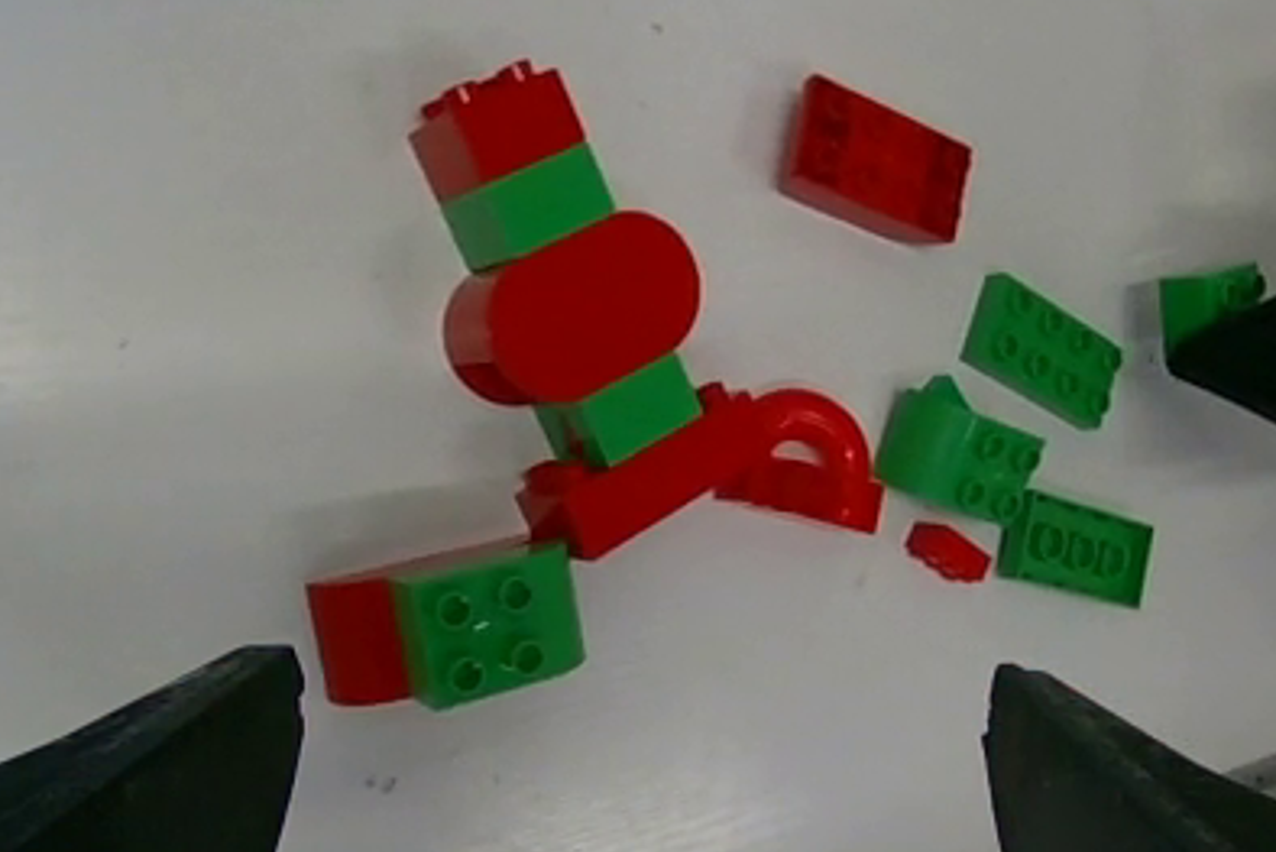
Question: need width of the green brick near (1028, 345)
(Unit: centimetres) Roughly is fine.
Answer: around 3cm

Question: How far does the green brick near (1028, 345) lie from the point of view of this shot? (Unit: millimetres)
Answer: around 431mm

